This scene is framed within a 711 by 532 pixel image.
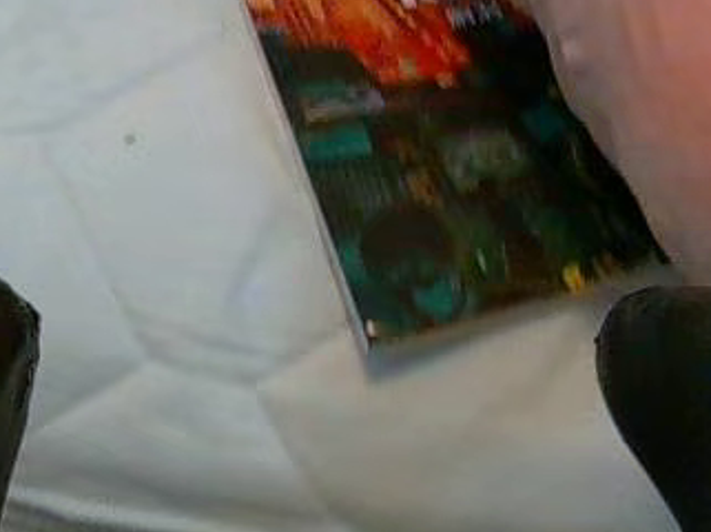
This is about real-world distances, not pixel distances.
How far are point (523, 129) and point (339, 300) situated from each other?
85mm

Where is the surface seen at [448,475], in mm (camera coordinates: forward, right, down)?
(283, 28, 65)

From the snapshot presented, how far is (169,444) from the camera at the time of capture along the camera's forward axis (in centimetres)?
28.9

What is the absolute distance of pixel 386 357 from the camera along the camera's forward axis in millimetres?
284

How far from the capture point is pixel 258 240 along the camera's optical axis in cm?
29.5

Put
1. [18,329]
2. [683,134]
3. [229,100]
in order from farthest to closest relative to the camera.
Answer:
[229,100], [683,134], [18,329]

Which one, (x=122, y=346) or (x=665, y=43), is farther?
(x=122, y=346)

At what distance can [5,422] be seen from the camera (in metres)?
0.09

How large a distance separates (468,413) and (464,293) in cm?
3.7

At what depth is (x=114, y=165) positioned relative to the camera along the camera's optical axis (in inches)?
12.04

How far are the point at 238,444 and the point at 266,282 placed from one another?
53 millimetres

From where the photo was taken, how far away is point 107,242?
0.29 metres

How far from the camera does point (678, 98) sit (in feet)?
0.70

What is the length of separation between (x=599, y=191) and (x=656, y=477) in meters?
0.21

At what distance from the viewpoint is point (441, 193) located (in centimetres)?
29.4

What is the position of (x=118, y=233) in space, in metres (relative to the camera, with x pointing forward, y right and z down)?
(0.296, -0.080, -0.011)

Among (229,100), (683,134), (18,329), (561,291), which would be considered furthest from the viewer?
(229,100)

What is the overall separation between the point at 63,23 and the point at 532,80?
178mm

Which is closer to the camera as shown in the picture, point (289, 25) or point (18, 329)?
point (18, 329)

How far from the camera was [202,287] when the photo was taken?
0.29 metres

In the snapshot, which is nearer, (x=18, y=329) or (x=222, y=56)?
(x=18, y=329)

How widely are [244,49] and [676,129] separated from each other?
0.551 ft

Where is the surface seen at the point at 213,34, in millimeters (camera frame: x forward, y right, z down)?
(332, -53, -87)
